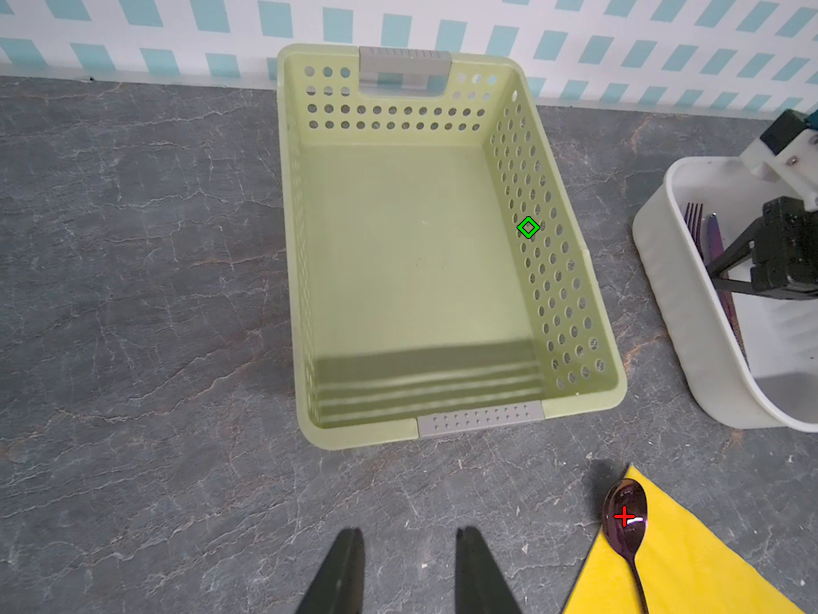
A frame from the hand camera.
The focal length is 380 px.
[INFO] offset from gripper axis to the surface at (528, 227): 0.111 meters right, 0.013 meters up
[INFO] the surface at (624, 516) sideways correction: 0.165 meters right
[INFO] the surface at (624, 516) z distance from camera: 0.288 meters
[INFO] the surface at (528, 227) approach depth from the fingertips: 0.281 meters
